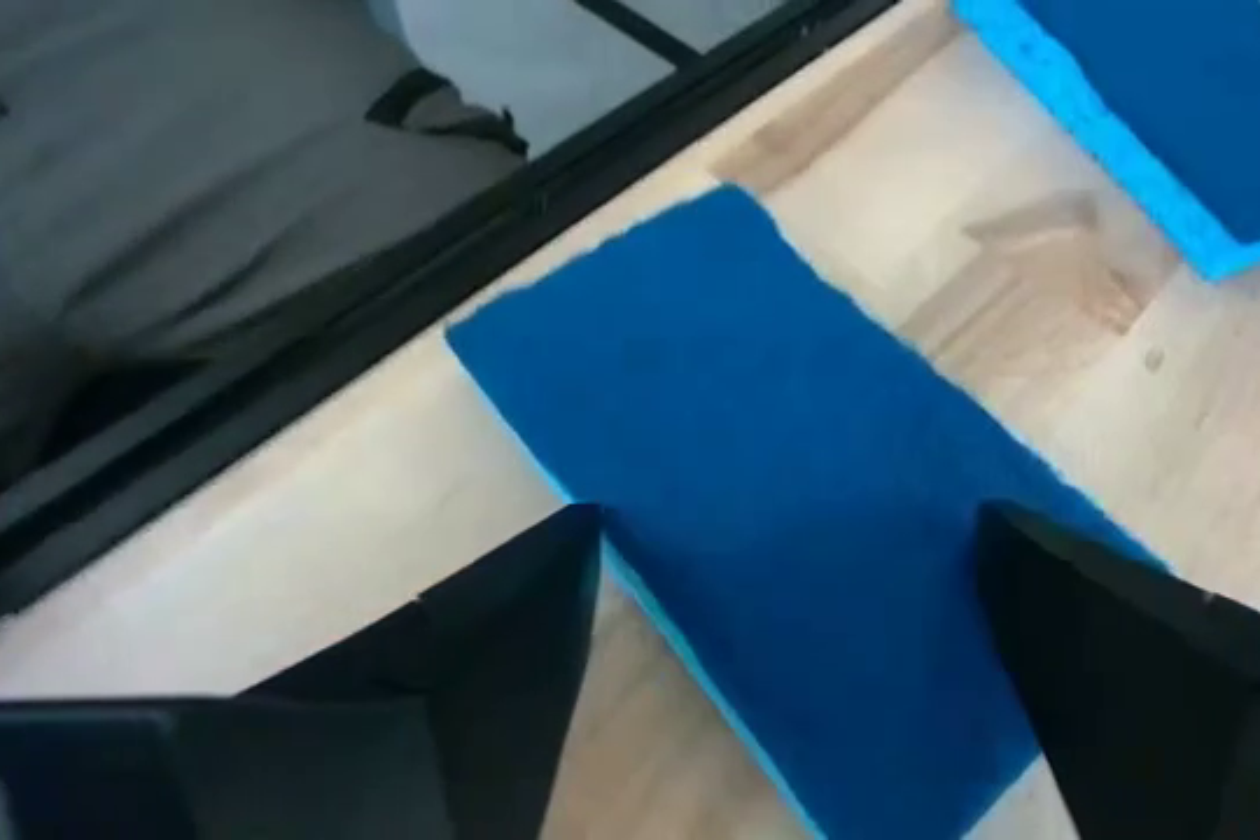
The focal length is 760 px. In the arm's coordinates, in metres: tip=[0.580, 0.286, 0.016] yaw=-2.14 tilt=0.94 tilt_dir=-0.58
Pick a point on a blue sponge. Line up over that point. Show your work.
Blue sponge: pixel (803, 561)
Going straight down, the gripper lands at: (803, 540)
Error right in the image ≈ -0.001 m
Error up in the image ≈ -0.003 m
Image right, in the arm's axes = (cos(yaw), sin(yaw)) = (cos(-2.14), sin(-2.14)) = (-0.539, -0.842)
Image up, in the arm's axes = (-sin(yaw), cos(yaw)) = (0.842, -0.539)
Move = error right × image right + error up × image up = -0.001 × (-0.539, -0.842) + (-0.003) × (0.842, -0.539) = (-0.002, 0.002) m
Goal = tip + move = (0.580, 0.286) + (-0.002, 0.002) = (0.578, 0.288) m
Length of the move = √((-0.002)² + 0.002²) = 0.003 m
Lined up already (within 0.02 m)? 0.003 < 0.02, so yes
